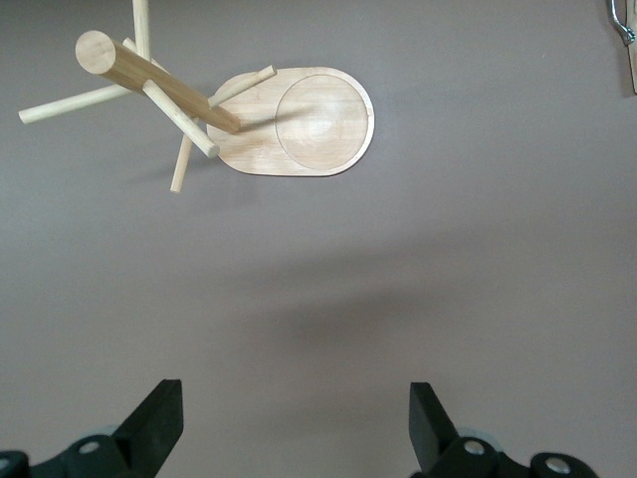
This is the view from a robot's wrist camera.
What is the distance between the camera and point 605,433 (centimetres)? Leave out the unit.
55.2

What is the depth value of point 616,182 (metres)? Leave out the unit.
0.497

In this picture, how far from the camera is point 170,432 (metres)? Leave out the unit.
0.140

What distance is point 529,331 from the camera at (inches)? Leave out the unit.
21.0

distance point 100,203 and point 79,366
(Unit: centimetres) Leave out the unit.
25.2

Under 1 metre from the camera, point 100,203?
Yes

